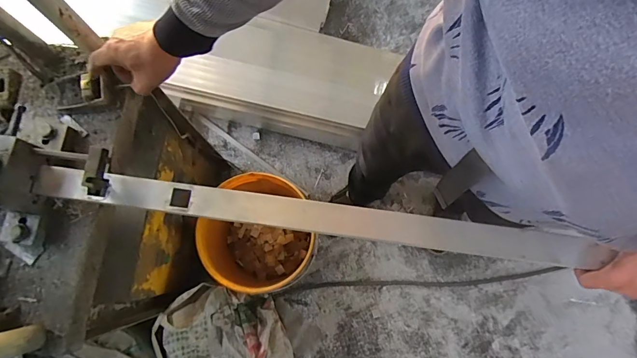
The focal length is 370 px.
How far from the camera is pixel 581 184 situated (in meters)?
0.255

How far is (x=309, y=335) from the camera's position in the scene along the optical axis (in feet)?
3.848

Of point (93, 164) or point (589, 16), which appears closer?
point (589, 16)

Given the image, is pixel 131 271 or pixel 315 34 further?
pixel 315 34

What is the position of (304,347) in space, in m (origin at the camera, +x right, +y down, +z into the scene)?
(-0.043, 0.529, 1.168)

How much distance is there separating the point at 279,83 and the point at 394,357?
0.919 metres

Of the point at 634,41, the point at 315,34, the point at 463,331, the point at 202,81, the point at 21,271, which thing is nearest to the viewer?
the point at 634,41

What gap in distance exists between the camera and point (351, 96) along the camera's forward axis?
114.9 cm

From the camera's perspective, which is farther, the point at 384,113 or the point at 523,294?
the point at 523,294

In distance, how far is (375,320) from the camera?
3.921ft

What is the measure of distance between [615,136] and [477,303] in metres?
1.135

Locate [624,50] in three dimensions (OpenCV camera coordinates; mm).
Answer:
(145, -61, 176)

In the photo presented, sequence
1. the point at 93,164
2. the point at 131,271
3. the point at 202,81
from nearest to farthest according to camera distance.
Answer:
the point at 93,164, the point at 131,271, the point at 202,81

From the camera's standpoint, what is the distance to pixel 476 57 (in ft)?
1.093

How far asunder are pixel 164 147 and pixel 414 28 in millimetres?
1062

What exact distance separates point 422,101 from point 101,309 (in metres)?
0.663

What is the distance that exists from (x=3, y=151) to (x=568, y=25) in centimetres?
59.0

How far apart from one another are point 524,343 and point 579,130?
3.932ft

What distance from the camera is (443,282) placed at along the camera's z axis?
47.82 inches

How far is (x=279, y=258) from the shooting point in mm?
1151

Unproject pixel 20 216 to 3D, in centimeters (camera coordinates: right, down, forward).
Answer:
(-42.1, 5.3, 52.6)

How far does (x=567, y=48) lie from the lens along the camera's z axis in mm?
196

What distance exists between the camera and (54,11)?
1.511 ft
